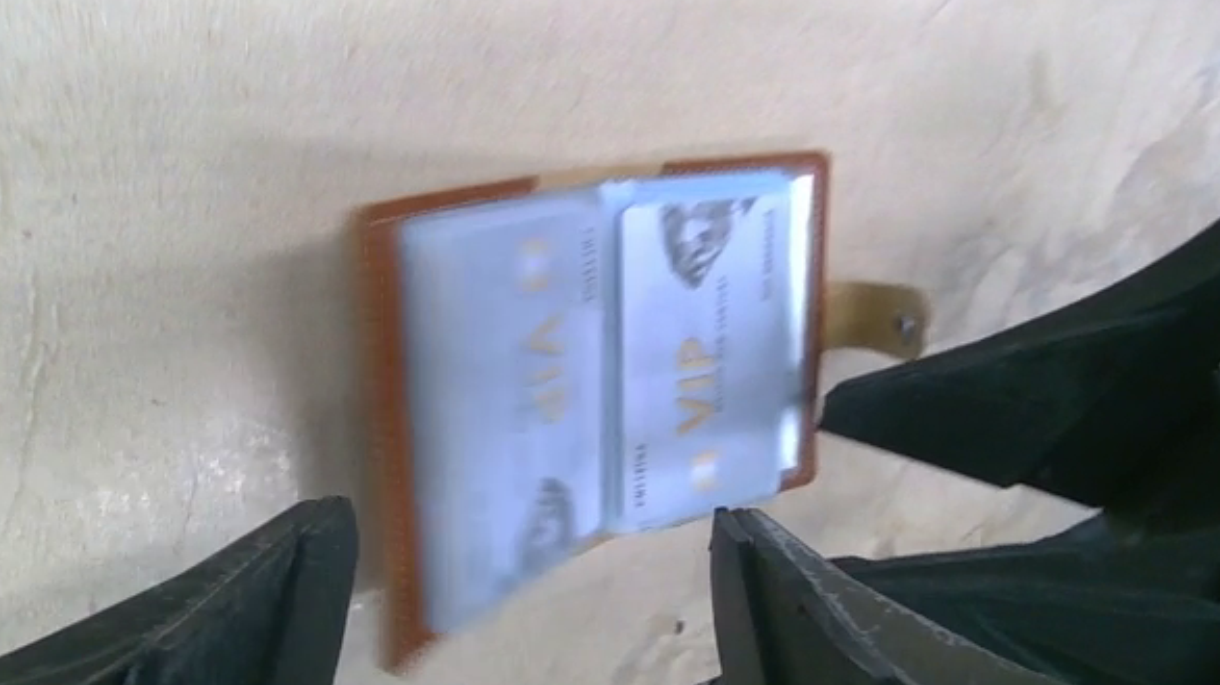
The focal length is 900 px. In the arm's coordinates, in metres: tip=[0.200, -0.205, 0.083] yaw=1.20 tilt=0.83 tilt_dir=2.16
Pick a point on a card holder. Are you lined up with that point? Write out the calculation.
Card holder: at (604, 309)
Going straight down, the gripper lands at: (404, 445)
Offset right in the picture ≈ 0.053 m
Offset up in the picture ≈ 0.026 m
Picture right, in the arm's axes = (cos(yaw), sin(yaw)) = (cos(1.20), sin(1.20)) = (0.362, 0.932)
Picture up, in the arm's axes = (-sin(yaw), cos(yaw)) = (-0.932, 0.362)
Move = offset right · picture right + offset up · picture up = 0.053 · (0.362, 0.932) + 0.026 · (-0.932, 0.362) = (-0.005, 0.059) m
Goal = tip + move = (0.200, -0.205) + (-0.005, 0.059) = (0.195, -0.146) m
Distance to move = √((-0.005)² + 0.059²) = 0.059 m
Lined up (within 0.02 m)? 0.059 ≥ 0.02, so no
